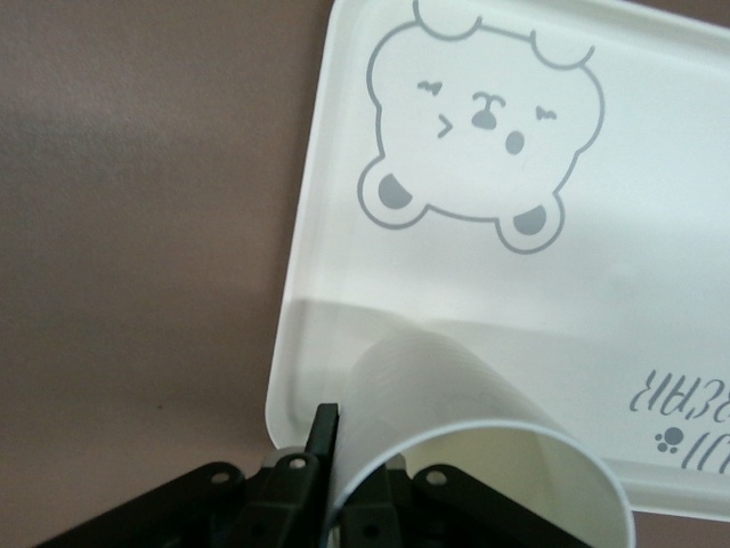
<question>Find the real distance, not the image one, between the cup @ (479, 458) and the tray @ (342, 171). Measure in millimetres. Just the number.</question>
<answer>133</answer>
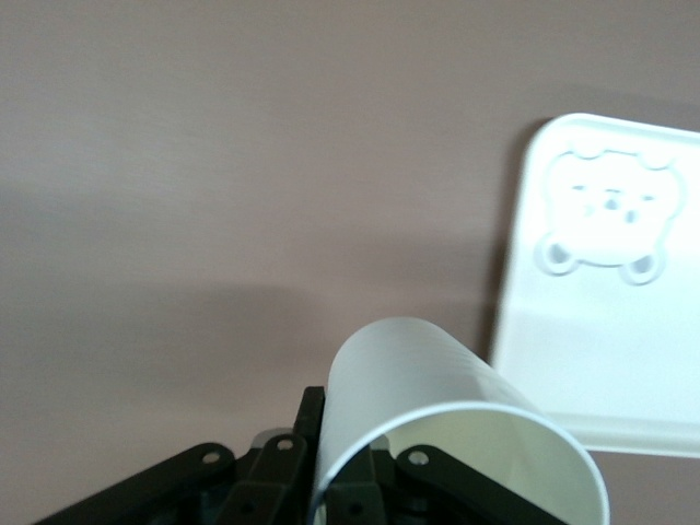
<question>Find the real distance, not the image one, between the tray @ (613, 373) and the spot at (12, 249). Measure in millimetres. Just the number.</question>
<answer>401</answer>
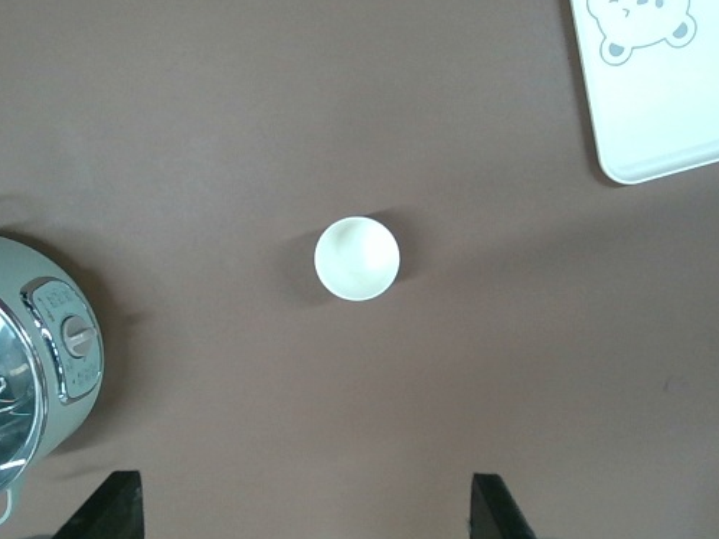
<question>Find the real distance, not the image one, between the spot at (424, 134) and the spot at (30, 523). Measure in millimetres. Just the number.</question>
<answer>646</answer>
